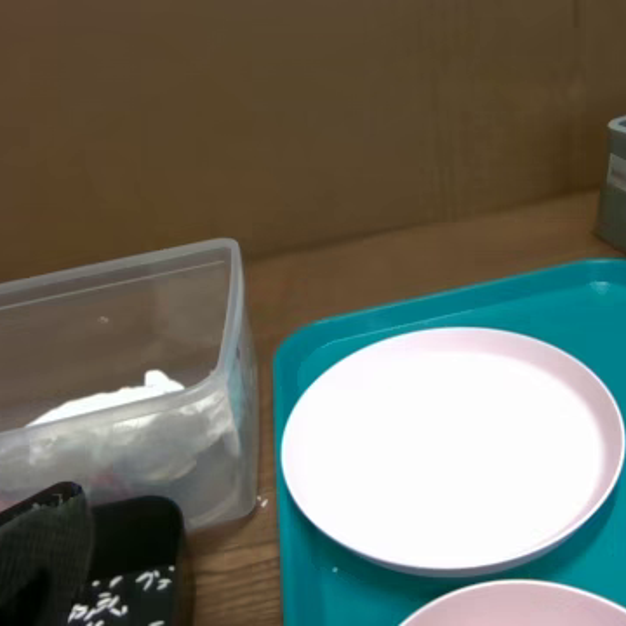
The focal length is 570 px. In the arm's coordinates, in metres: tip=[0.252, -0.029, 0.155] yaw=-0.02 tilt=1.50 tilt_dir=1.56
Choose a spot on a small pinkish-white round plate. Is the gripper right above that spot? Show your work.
Small pinkish-white round plate: at (512, 597)
Where the gripper would land: below the picture
Offset right in the picture ≈ 0.037 m
Offset up in the picture ≈ 0.058 m
Picture right, in the arm's axes = (cos(yaw), sin(yaw)) = (cos(-0.02), sin(-0.02)) = (1.000, -0.020)
Picture up, in the arm's axes = (-sin(yaw), cos(yaw)) = (0.020, 1.000)
Move = offset right · picture right + offset up · picture up = 0.037 · (1.000, -0.020) + 0.058 · (0.020, 1.000) = (0.038, 0.057) m
New position = tip + move = (0.252, -0.029) + (0.038, 0.057) = (0.290, 0.028) m
Length of the move = √(0.038² + 0.057²) = 0.069 m
Lined up (within 0.02 m)? 0.069 ≥ 0.02, so no
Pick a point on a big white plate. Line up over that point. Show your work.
Big white plate: at (454, 437)
Where the gripper would land: below the picture
Offset right in the picture ≈ 0.029 m
Offset up in the picture ≈ 0.186 m
Picture right, in the arm's axes = (cos(yaw), sin(yaw)) = (cos(-0.02), sin(-0.02)) = (1.000, -0.020)
Picture up, in the arm's axes = (-sin(yaw), cos(yaw)) = (0.020, 1.000)
Move = offset right · picture right + offset up · picture up = 0.029 · (1.000, -0.020) + 0.186 · (0.020, 1.000) = (0.033, 0.185) m
New position = tip + move = (0.252, -0.029) + (0.033, 0.185) = (0.285, 0.156) m
Length of the move = √(0.033² + 0.185²) = 0.188 m
Lined up before the move (within 0.02 m)? 0.188 ≥ 0.02, so no
